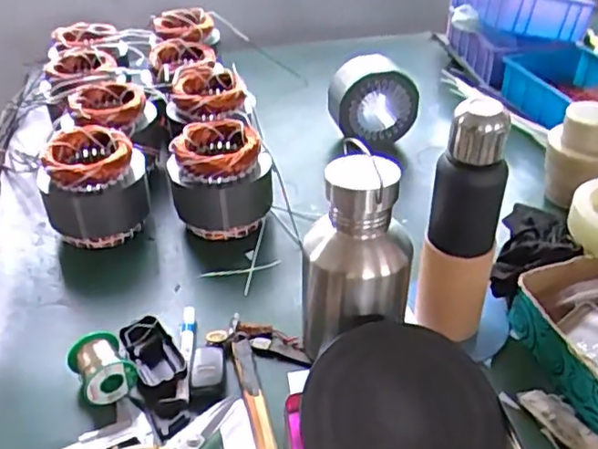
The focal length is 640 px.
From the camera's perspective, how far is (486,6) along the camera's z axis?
139.4 centimetres

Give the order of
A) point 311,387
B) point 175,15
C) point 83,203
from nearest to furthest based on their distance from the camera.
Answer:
point 311,387, point 83,203, point 175,15

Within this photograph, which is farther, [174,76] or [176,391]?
[174,76]

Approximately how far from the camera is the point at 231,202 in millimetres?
932

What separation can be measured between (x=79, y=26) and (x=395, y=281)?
91.7 cm

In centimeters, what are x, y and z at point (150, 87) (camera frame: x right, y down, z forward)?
(-27.3, -25.3, 117.4)

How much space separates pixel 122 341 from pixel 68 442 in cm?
13.3

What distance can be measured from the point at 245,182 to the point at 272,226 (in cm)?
9.6

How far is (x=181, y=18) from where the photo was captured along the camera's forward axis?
1377mm

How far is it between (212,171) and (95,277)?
23.7 centimetres

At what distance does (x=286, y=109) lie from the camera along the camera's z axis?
1418 millimetres

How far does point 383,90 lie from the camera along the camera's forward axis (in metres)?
1.161

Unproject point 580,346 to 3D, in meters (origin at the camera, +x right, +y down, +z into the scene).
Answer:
(0.335, 0.145, 0.759)

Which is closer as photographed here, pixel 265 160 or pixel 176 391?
pixel 176 391

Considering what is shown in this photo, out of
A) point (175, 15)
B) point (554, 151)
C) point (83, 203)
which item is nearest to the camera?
point (83, 203)

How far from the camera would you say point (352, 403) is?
0.627 metres

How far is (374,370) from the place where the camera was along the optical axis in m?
0.646

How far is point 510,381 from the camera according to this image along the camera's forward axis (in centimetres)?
75.7

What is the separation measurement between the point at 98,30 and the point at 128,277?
1.902ft

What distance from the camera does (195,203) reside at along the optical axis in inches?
36.38

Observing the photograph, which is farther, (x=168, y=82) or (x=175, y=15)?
(x=175, y=15)

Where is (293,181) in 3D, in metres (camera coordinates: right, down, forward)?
(-0.008, -0.073, 1.079)

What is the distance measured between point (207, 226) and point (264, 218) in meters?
0.095
